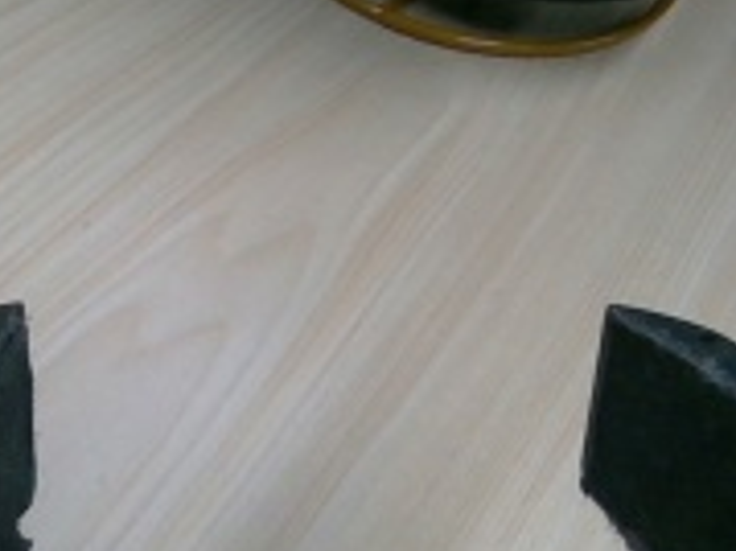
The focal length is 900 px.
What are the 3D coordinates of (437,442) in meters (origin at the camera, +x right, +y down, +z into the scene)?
(0.016, 0.041, 0.222)

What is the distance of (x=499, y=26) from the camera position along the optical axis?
0.332 meters

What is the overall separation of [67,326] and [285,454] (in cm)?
6.5

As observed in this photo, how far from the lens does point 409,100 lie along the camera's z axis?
0.977 ft

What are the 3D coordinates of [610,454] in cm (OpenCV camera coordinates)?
(2.7, 2.0, 10.4)

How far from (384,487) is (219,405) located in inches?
1.74

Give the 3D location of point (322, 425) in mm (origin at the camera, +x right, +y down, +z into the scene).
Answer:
(-12, 37, 218)

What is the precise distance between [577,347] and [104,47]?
176 millimetres

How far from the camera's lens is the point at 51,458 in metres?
0.199

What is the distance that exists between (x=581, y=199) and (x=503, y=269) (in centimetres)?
4.1

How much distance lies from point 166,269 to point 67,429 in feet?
0.178

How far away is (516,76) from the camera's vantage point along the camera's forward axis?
31.4cm

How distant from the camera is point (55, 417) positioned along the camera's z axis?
0.206m

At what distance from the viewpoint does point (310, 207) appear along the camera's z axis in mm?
262

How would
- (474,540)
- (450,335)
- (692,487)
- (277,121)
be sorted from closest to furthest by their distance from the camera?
1. (692,487)
2. (474,540)
3. (450,335)
4. (277,121)

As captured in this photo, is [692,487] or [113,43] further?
[113,43]

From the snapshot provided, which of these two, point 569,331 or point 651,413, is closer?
point 651,413

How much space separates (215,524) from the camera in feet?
0.649

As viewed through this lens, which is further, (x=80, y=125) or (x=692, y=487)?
(x=80, y=125)

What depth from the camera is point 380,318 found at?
0.794 ft

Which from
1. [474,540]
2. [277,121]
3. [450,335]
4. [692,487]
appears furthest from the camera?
[277,121]

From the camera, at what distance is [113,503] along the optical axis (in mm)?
195

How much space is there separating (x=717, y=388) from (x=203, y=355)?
6.15 inches
